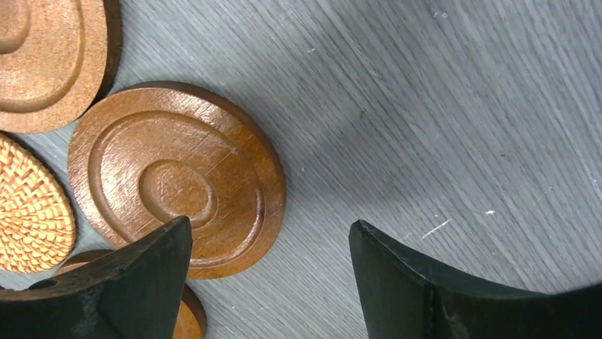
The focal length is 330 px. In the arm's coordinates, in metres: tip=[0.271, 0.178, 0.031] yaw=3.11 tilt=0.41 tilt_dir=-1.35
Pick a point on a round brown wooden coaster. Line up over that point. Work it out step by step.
Round brown wooden coaster: pixel (171, 157)
Going straight down, the gripper lands at: (272, 211)
Gap right in the image ≈ -0.048 m
Gap up in the image ≈ 0.027 m
Image right, in the arm's axes = (cos(yaw), sin(yaw)) = (cos(3.11), sin(3.11)) = (-1.000, 0.032)
Image up, in the arm's axes = (-sin(yaw), cos(yaw)) = (-0.032, -1.000)
Move = gap right × image right + gap up × image up = -0.048 × (-1.000, 0.032) + 0.027 × (-0.032, -1.000) = (0.047, -0.029) m
New position = tip + move = (0.271, 0.178) + (0.047, -0.029) = (0.318, 0.149) m
Length of the move = √(0.047² + (-0.029)²) = 0.055 m
Lined up to begin with (within 0.02 m)? 0.055 ≥ 0.02, so no
